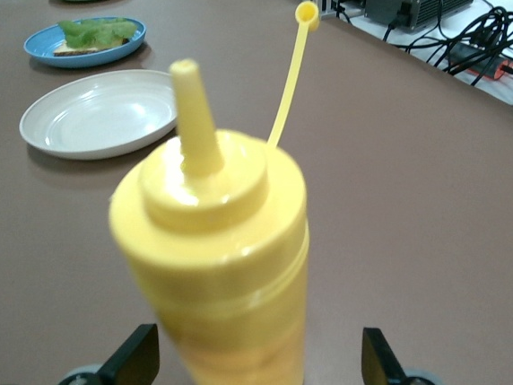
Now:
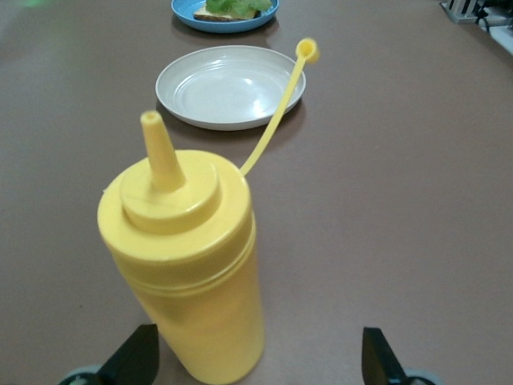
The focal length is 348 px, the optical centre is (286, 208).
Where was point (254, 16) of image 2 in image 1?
[122, 43]
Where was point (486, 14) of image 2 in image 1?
[343, 9]
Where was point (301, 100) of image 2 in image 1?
hidden
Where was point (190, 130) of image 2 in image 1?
[73, 166]
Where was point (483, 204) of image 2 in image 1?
[386, 161]
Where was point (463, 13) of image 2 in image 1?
[323, 10]
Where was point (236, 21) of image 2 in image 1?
[103, 50]
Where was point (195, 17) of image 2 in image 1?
[55, 55]
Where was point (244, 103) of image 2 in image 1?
[129, 126]
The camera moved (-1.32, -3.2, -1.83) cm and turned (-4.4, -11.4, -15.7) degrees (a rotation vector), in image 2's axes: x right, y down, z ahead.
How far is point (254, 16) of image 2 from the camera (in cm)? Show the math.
Match in image 1: (122, 43)
Lens distortion: small
With the camera's turn undone = (122, 43) rotated by (4.4, 11.4, 15.7) degrees = (246, -9)
Shift in y = -9 − 16 = -25 px
Pixels from centre = -9 − 208 = -217 px
Depth = (focal length × move down − pixels from centre × move ahead) / shift = (348 × (-3.2) − (-217) × (-1.83)) / (-25) = (-1113.6 − 397.11) / (-25) = -1510.71 / (-25) = 60.4 cm
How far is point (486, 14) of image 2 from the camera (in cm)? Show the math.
Match in image 1: (343, 9)
Lens distortion: small
With the camera's turn undone = (343, 9) rotated by (4.4, 11.4, 15.7) degrees = (485, -8)
Shift in y = -8 − 14 = -22 px
Pixels from centre = -8 − 208 = -216 px
Depth = (focal length × move down − pixels from centre × move ahead) / shift = (348 × (-3.2) − (-216) × (-1.83)) / (-22) = (-1113.6 − 395.28) / (-22) = -1508.88 / (-22) = 68.6 cm
